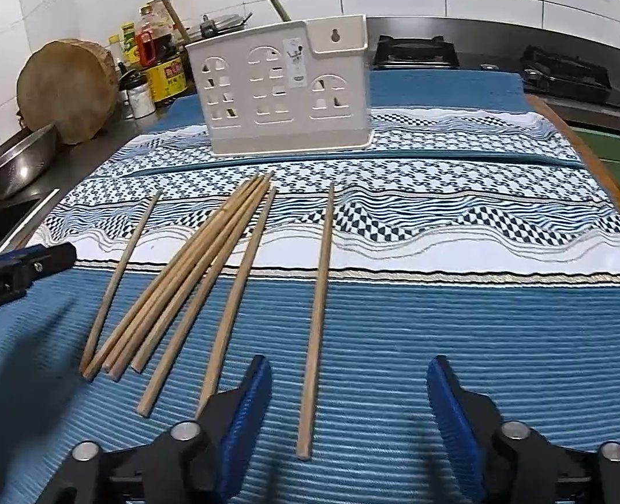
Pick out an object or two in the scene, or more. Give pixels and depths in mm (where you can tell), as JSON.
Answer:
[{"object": "holder", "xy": [285, 89], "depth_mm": 334}, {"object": "mat", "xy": [464, 372]}]

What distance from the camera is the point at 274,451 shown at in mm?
151

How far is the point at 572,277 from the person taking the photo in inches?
7.61

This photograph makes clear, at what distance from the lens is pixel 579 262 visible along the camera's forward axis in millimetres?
201

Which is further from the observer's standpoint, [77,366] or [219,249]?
[219,249]

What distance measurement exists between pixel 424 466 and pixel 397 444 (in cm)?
1.7

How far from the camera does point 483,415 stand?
0.255 feet

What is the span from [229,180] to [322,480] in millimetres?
301

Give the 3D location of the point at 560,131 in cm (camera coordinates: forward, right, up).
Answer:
(36.3, 32.2, 16.7)

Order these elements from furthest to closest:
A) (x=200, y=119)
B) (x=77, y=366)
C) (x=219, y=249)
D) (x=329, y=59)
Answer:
1. (x=200, y=119)
2. (x=329, y=59)
3. (x=219, y=249)
4. (x=77, y=366)

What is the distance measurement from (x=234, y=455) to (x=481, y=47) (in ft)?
3.935

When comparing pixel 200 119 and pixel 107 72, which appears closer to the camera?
pixel 200 119

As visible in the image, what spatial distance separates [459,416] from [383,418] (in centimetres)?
8.4

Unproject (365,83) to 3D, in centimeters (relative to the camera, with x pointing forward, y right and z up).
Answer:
(32.1, 5.1, 16.8)

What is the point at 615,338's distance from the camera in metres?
0.152

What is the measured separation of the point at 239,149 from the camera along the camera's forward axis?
1.295 feet

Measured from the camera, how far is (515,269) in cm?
20.9

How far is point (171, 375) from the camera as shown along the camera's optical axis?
7.64 inches
